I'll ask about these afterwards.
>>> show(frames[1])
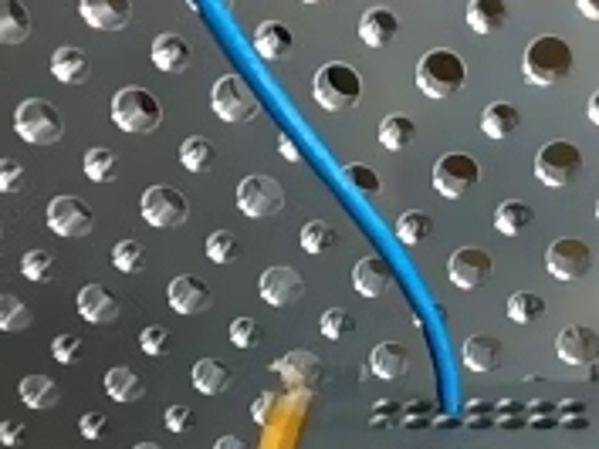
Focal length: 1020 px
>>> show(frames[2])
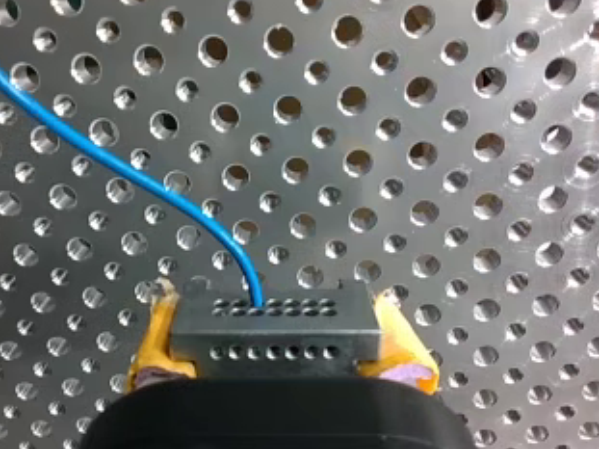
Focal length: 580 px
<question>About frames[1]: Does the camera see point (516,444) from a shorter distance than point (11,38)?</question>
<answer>Yes</answer>
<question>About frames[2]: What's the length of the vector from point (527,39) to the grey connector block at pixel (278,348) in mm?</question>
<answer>122 mm</answer>
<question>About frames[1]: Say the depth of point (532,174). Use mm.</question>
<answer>194 mm</answer>
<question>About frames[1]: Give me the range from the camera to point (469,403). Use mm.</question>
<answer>119 mm</answer>
